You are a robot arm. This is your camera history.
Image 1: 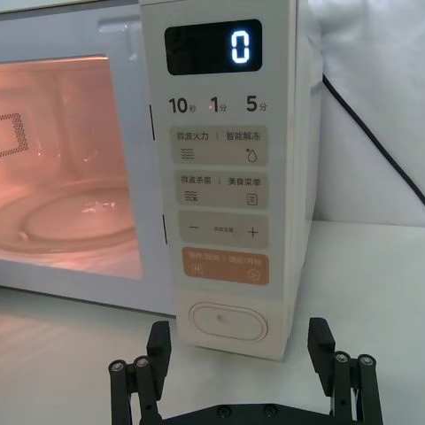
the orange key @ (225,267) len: 5.9 centimetres
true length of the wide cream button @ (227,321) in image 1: 5.8 centimetres
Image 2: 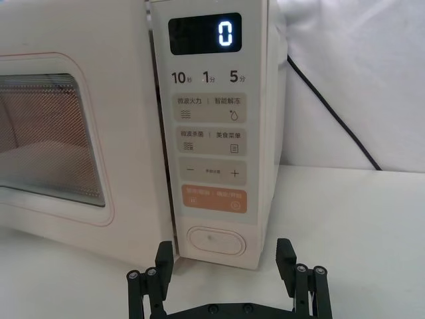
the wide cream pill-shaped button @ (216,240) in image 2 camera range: 24.8 centimetres
